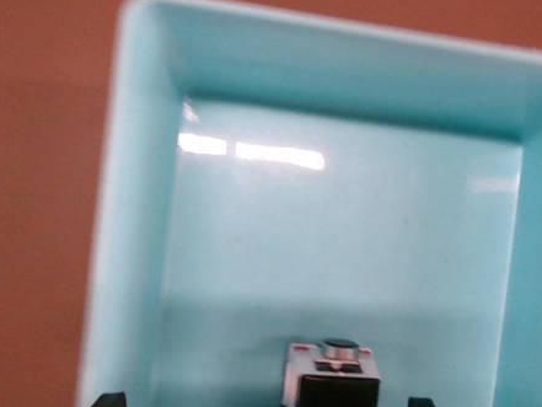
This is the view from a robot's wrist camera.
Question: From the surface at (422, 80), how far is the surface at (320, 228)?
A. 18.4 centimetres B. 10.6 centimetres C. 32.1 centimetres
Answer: B.

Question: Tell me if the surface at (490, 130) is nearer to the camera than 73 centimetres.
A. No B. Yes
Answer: B.

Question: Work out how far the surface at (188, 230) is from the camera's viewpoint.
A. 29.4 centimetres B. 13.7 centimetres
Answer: A.

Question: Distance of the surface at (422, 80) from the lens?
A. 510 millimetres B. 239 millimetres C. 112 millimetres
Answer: B.

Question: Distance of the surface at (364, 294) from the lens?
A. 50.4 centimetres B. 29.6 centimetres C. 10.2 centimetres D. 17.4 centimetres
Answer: B.

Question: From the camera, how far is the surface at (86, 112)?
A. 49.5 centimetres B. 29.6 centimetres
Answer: B.

